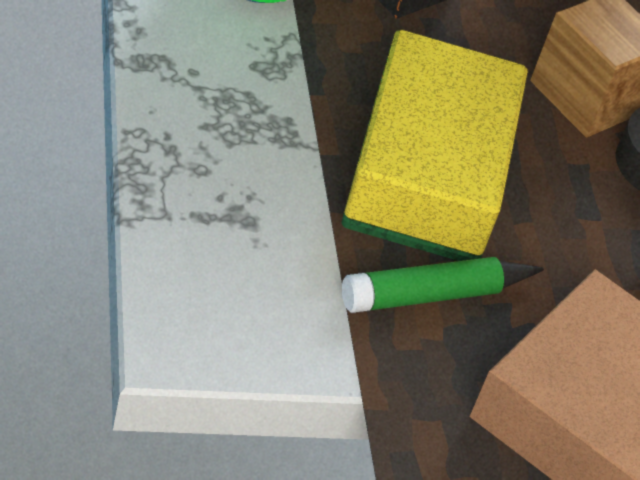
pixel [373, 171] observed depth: 82.5 centimeters
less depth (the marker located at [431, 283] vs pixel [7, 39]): the marker located at [431, 283]
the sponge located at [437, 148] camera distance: 84.2 centimeters
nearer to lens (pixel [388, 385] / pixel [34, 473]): pixel [388, 385]
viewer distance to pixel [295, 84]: 90.7 centimeters
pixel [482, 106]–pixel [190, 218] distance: 14.2 centimeters
